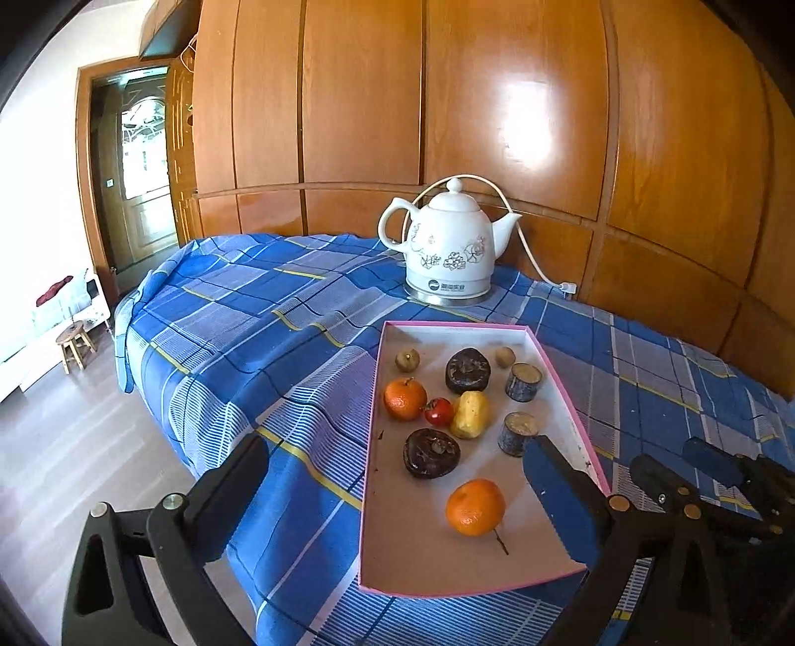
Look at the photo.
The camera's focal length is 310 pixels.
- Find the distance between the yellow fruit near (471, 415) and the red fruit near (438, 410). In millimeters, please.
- 30 millimeters
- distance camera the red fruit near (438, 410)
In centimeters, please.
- 26.4 centimeters
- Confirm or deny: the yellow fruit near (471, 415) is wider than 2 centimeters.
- Yes
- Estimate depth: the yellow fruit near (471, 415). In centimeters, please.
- 25.2 centimeters
